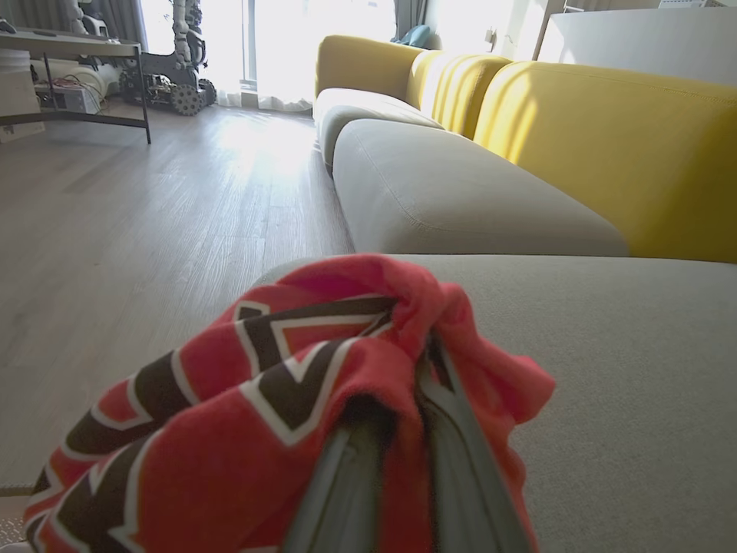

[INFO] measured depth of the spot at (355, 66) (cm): 267
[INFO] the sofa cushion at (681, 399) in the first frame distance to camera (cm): 32
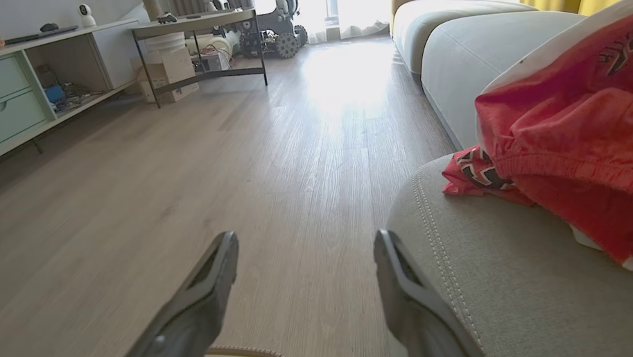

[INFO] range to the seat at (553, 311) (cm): 24
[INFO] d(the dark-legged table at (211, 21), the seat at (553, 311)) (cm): 225
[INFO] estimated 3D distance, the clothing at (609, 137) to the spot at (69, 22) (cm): 283
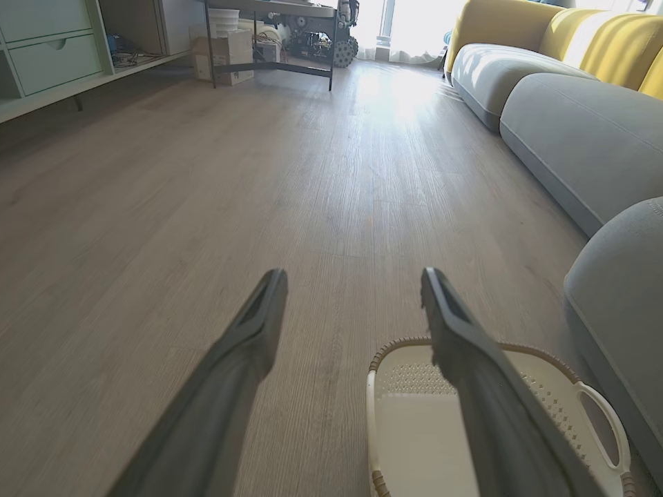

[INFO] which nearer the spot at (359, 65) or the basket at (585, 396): basket at (585, 396)
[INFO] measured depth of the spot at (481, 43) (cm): 247
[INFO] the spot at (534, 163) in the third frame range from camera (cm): 125
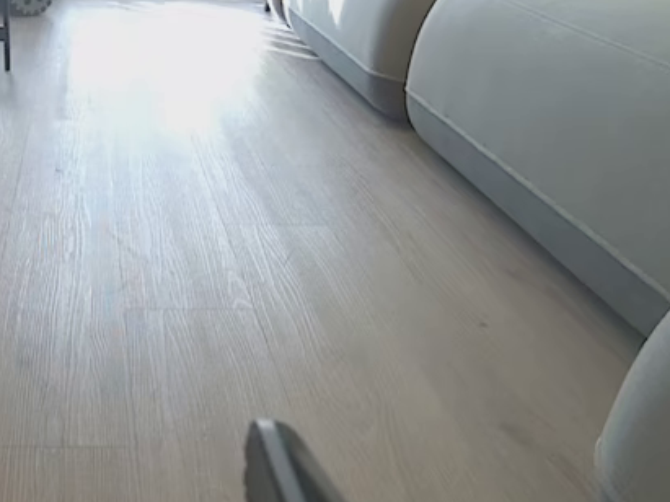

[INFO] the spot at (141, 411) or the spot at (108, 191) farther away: spot at (108, 191)
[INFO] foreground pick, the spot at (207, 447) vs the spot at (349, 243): spot at (207, 447)
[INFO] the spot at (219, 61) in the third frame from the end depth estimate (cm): 278
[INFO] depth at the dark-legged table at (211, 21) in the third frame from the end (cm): 207
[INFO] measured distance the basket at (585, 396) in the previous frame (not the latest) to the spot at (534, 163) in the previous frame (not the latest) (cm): 110
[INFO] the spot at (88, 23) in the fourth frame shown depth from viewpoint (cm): 300
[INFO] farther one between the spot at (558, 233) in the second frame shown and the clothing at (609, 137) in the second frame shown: spot at (558, 233) in the second frame shown
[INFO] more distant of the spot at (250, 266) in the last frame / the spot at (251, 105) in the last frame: spot at (251, 105) in the last frame
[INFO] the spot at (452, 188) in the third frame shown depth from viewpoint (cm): 122
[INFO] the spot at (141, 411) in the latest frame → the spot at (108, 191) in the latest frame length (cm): 71
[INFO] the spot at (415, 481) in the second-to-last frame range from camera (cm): 42
